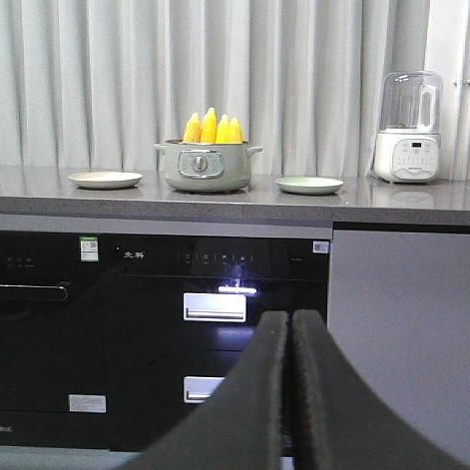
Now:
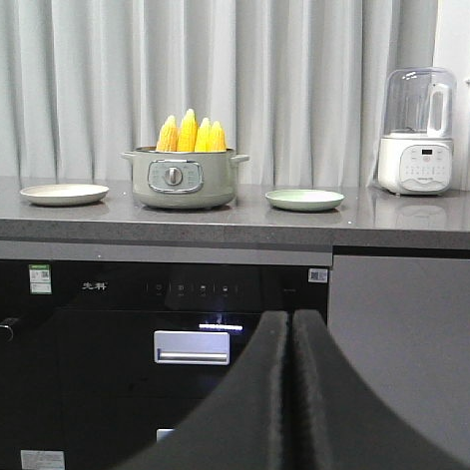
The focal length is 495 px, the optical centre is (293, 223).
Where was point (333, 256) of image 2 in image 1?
[333, 231]
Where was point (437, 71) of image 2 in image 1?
[427, 74]
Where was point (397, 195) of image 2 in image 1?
[391, 183]
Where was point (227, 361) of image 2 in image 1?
[243, 319]
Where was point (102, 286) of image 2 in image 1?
[140, 255]
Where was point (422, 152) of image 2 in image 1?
[412, 145]
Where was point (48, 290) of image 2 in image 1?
[95, 258]
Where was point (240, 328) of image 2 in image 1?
[255, 291]
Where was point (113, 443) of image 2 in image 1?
[147, 389]
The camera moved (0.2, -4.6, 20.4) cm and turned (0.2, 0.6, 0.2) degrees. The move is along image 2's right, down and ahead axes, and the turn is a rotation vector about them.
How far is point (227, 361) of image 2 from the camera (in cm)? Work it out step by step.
Same point in image 1: (243, 319)
Lens distortion: small
Corrected for the turn = (243, 319) rotated by (-0.2, -0.6, -0.2) degrees = (238, 321)
Disparity in y = 321 - 361 = -40 px
Pixels from centre = 321 - 223 = 98 px
Depth = (focal length * move down - pixels from centre * move ahead) / disparity = (495 * (-4.6) - 98 * 20.4) / (-40) = (-2277 - 1999.2) / (-40) = -4276.2 / (-40) = 106.9 cm
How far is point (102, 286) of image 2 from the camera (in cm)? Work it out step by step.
Same point in image 1: (140, 255)
Lens distortion: small
Corrected for the turn = (140, 255) rotated by (-0.2, -0.6, -0.2) degrees = (134, 257)
Disparity in x = 134 - 102 = 32 px
Pixels from centre = 134 - 293 = -159 px
Depth = (focal length * move right - pixels from centre * move ahead) / disparity = (495 * 0.2 - (-159) * 20.4) / 32 = (99 - (-3243.6)) / 32 = 3342.6 / 32 = 104.5 cm
